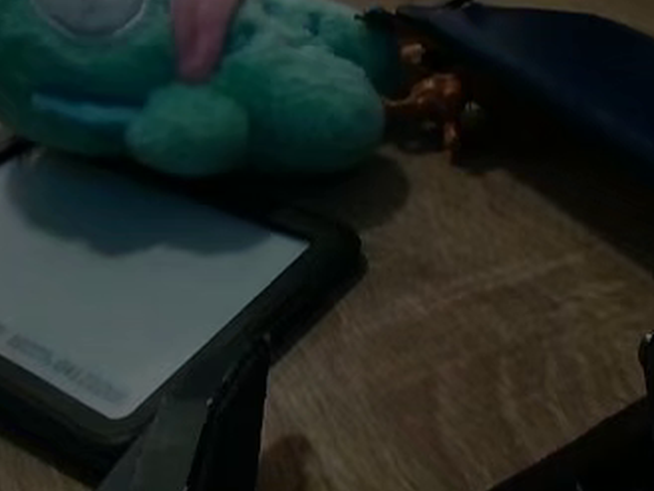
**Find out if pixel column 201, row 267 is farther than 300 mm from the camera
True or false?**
false

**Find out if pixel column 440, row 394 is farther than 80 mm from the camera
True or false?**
true

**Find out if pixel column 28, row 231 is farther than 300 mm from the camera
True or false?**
false

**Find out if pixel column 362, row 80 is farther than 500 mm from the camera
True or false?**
false

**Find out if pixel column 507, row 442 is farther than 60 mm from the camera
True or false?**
true

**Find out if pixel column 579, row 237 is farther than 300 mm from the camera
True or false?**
false

